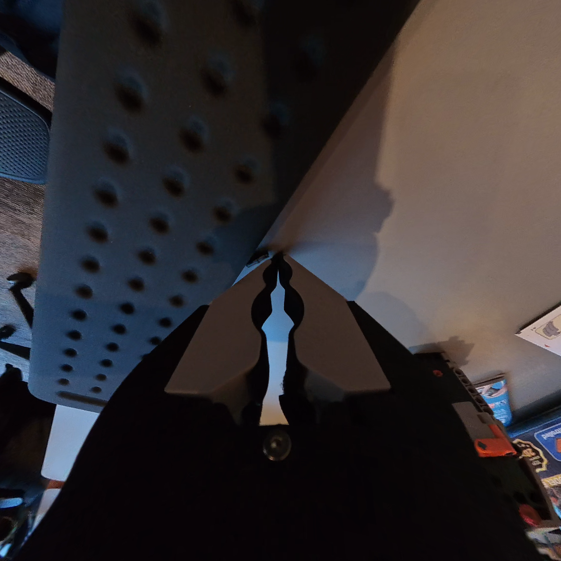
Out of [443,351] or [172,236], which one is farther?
[443,351]

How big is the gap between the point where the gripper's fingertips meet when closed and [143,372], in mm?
100

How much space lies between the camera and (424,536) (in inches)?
1.53

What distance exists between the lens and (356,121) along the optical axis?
0.368 ft

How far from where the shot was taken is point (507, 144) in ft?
0.39

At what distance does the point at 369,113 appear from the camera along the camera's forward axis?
111 mm

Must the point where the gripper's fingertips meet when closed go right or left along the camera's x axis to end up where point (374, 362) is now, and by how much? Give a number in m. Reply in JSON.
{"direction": "right", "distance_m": 0.030}

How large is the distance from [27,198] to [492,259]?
1.23 m

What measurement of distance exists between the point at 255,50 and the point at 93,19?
5.2 centimetres

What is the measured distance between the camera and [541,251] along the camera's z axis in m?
0.16

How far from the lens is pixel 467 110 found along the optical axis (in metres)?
0.11

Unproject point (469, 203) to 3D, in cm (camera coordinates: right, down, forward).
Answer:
(11.1, -4.5, 13.8)

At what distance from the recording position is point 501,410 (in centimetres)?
27.5

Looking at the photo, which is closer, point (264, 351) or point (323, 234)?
point (264, 351)

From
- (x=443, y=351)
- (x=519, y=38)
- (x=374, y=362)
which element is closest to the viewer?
(x=374, y=362)

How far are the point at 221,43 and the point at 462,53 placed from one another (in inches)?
3.95

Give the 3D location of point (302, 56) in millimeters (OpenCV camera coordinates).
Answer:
(8, -79, 83)

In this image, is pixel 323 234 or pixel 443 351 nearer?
pixel 323 234

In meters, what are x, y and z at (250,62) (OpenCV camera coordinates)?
(-0.010, -0.077, 0.083)

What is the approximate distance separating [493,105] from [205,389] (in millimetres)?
171

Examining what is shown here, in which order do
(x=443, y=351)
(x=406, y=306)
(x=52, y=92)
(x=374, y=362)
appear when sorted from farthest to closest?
(x=52, y=92) > (x=443, y=351) > (x=406, y=306) > (x=374, y=362)

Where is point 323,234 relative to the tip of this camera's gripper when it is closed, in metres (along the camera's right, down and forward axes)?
(0.028, -0.015, -0.008)

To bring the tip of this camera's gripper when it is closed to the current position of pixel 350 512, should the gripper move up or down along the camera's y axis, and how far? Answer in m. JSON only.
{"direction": "down", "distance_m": 0.054}

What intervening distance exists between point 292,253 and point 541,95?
13.9cm

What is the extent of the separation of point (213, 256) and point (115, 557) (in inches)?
4.23

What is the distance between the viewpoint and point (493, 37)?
97mm

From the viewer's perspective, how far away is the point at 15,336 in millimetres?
1140
